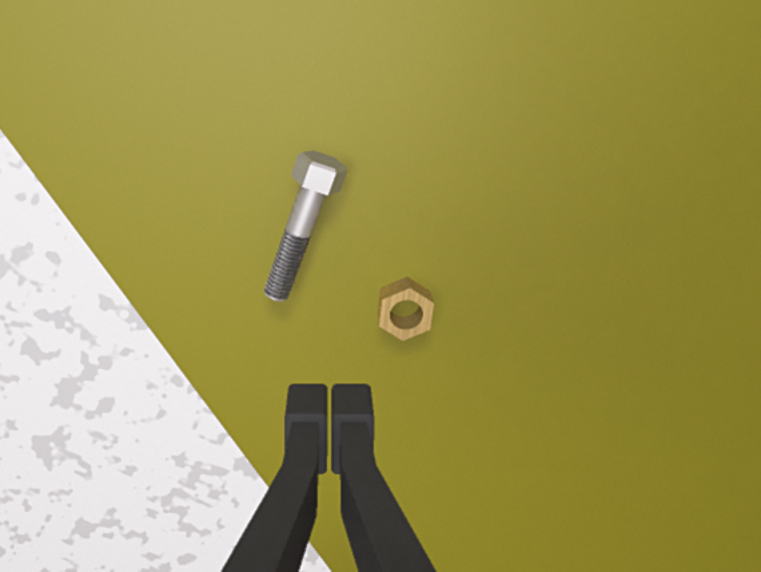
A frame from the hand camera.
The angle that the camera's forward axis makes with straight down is 27°.
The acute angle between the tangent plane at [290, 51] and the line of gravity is 90°.
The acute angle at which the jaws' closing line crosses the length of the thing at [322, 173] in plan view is 71°.
